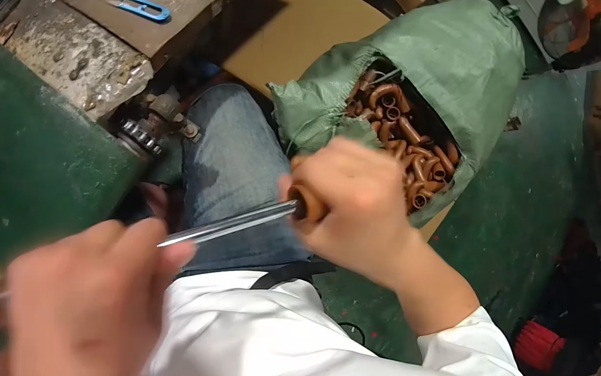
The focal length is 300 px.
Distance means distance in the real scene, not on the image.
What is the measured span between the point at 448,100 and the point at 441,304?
45.8 cm

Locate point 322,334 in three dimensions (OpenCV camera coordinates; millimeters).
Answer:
(27, 159, 306)

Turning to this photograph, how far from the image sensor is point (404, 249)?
0.801 ft

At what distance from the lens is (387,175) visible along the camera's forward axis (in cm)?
20.2

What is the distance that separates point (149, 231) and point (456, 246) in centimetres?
167.9

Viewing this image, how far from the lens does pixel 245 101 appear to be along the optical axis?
511 millimetres

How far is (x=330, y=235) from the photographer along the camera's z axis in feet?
0.70

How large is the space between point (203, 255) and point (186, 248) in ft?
0.93

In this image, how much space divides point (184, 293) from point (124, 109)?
27.0 centimetres

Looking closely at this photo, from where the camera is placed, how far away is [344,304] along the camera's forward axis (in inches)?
52.01

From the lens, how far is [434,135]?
657mm

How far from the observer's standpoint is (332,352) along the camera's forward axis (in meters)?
0.29

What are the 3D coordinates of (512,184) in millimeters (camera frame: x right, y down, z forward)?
(1418, -78, 1669)

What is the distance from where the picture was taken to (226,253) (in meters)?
0.44

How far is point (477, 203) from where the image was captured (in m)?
1.58

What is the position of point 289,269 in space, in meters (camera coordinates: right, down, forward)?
(-0.017, 0.124, 0.454)

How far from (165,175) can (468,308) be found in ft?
3.49
